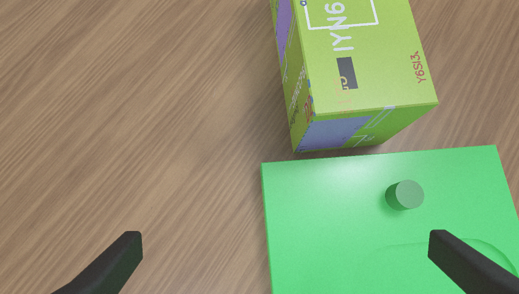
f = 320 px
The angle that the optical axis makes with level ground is 74°.
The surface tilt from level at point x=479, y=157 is 0°.
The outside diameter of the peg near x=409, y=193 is 1.5 cm.
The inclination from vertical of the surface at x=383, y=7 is 90°.
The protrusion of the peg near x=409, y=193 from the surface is 1.3 cm.
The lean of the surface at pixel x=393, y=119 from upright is 0°.
